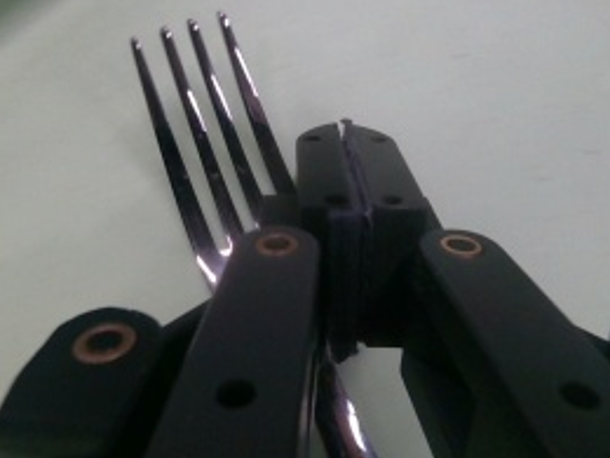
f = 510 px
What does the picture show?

The picture shows a black robotic gripper in front of a metal fork on a pale surface.

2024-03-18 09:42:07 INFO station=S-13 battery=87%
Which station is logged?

Station S-13

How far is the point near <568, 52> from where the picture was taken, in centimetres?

12.2cm.

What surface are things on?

It is a plain, whitish surface.

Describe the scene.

A shiny metal fork with four tines lies on a plain, pale surface. A black gripper with copper-colored rings at its joints reaches in from the bottom, with its jaws closed or nearly closed, and hides part of the fork.

